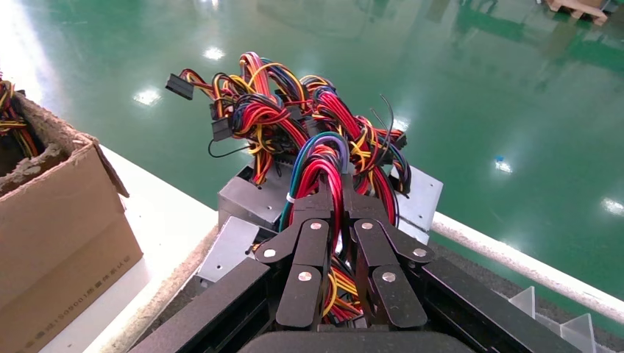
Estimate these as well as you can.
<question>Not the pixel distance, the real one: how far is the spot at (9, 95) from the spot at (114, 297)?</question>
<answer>My estimate is 29.8 centimeters.</answer>
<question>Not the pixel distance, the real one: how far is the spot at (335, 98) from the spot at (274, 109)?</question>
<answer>My estimate is 5.2 centimeters.</answer>
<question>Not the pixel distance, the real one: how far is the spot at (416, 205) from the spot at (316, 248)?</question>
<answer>My estimate is 23.2 centimeters.</answer>
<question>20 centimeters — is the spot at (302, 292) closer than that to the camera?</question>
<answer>Yes</answer>
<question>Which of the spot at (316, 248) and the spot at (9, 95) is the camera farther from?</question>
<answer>The spot at (9, 95) sits farther back.</answer>
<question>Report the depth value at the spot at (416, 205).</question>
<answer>The spot at (416, 205) sits about 31.3 centimeters away.</answer>
